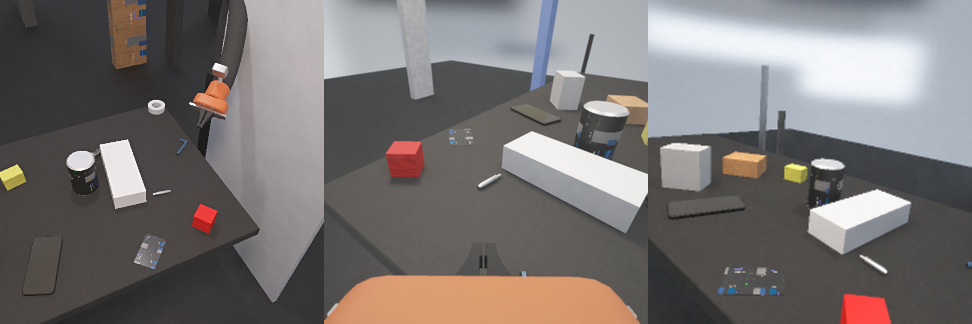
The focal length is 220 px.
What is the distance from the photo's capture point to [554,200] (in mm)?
343

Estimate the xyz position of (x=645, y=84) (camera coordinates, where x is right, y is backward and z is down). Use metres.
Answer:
(0.750, -1.049, -0.364)

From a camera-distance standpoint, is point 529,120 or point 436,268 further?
point 529,120

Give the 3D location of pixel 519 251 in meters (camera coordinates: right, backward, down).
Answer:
(0.040, -0.266, 0.107)

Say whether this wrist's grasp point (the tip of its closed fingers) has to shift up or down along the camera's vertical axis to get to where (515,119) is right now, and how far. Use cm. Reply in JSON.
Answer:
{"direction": "up", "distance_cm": 18.0}

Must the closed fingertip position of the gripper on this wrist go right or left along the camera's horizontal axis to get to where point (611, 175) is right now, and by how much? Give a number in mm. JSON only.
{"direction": "right", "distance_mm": 183}

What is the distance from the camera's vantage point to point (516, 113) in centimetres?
66.5

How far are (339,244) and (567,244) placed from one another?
1.169m

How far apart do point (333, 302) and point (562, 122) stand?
3.451ft

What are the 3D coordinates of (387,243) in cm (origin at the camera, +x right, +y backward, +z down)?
(-11.9, -27.0, 9.9)

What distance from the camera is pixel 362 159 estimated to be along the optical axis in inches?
67.43

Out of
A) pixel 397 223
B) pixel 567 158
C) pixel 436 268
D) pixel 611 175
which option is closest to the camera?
pixel 436 268

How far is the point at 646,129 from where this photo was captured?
53.1cm

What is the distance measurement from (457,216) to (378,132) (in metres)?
2.096

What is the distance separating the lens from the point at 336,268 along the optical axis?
0.969m

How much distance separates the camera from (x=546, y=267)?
0.819ft

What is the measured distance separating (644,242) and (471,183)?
25.2cm

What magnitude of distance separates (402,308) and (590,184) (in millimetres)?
291

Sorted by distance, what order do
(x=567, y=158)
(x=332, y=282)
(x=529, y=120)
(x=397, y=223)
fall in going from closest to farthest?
1. (x=397, y=223)
2. (x=567, y=158)
3. (x=529, y=120)
4. (x=332, y=282)

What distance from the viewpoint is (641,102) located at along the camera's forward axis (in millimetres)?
630

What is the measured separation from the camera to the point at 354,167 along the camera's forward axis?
161.8 centimetres

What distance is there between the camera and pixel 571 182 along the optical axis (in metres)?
0.322

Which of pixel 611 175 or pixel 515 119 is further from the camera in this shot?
pixel 515 119

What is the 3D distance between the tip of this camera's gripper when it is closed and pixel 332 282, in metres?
1.085

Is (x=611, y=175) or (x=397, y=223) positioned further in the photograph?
(x=611, y=175)

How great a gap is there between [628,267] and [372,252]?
305mm

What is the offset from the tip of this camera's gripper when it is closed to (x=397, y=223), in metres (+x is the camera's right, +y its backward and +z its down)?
(-0.117, -0.148, 0.023)
